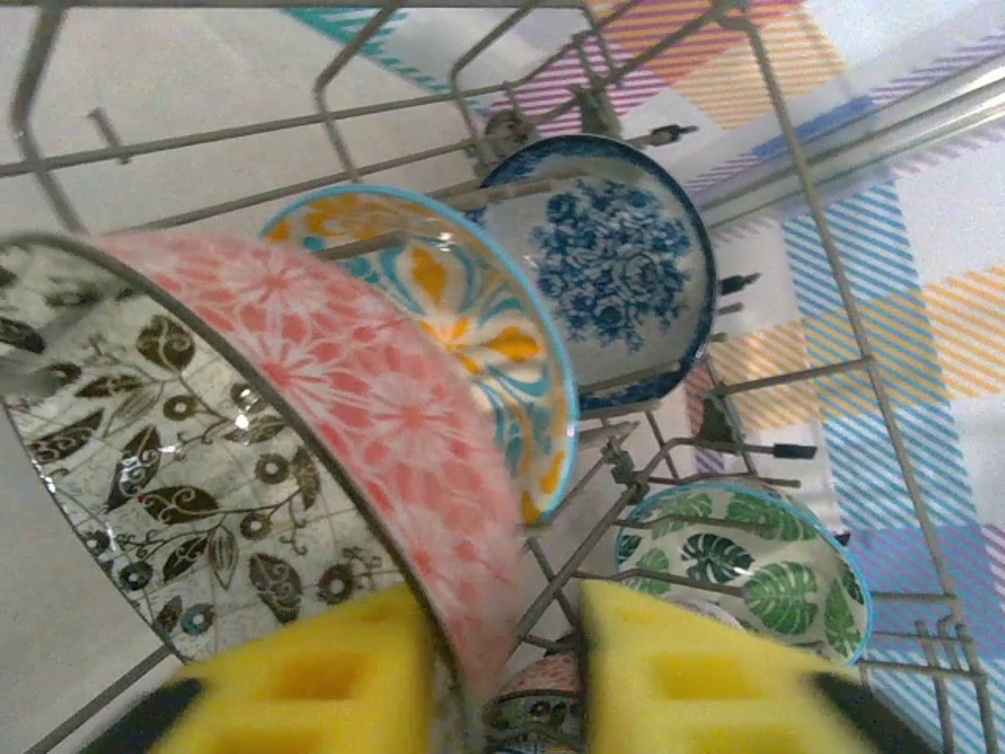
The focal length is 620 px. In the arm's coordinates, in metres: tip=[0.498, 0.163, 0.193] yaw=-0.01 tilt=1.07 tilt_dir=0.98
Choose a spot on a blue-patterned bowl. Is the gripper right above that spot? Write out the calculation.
Blue-patterned bowl: pixel (613, 244)
Spot straight below the gripper: (149, 614)
Offset right in the picture ≈ 0.138 m
Offset up in the picture ≈ 0.159 m
Picture right, in the arm's axes = (cos(yaw), sin(yaw)) = (cos(-0.01), sin(-0.01)) = (1.000, -0.010)
Picture up, in the arm's axes = (-sin(yaw), cos(yaw)) = (0.010, 1.000)
Move = offset right × picture right + offset up × picture up = 0.138 × (1.000, -0.010) + 0.159 × (0.010, 1.000) = (0.140, 0.158) m
Goal = tip + move = (0.498, 0.163) + (0.140, 0.158) = (0.638, 0.321) m
Distance to move = √(0.140² + 0.158²) = 0.211 m
Lined up (within 0.02 m)? 0.211 ≥ 0.02, so no
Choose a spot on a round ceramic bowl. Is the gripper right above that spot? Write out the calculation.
Round ceramic bowl: pixel (782, 577)
Spot straight below the gripper: (149, 614)
Offset right in the picture ≈ 0.293 m
Offset up in the picture ≈ 0.018 m
Picture right, in the arm's axes = (cos(yaw), sin(yaw)) = (cos(-0.01), sin(-0.01)) = (1.000, -0.010)
Picture up, in the arm's axes = (-sin(yaw), cos(yaw)) = (0.010, 1.000)
Move = offset right × picture right + offset up × picture up = 0.293 × (1.000, -0.010) + 0.018 × (0.010, 1.000) = (0.293, 0.015) m
Goal = tip + move = (0.498, 0.163) + (0.293, 0.015) = (0.791, 0.178) m
Distance to move = √(0.293² + 0.015²) = 0.293 m
Lined up (within 0.02 m)? 0.293 ≥ 0.02, so no
